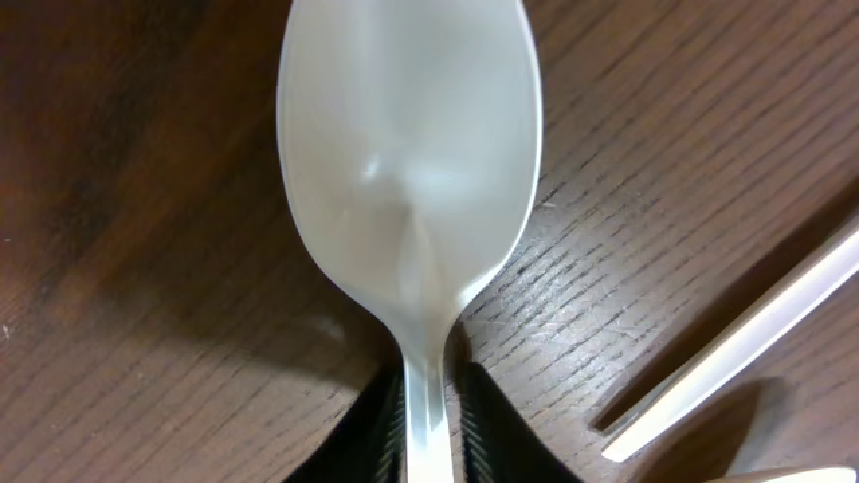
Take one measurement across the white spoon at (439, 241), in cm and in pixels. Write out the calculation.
Real size: about 3.8 cm
Edges: (304, 241), (516, 241)
Size in the image = 516 - 304 = 212 px
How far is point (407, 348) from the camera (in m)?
0.09
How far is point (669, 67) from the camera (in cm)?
7.3
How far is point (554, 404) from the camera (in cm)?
10.6
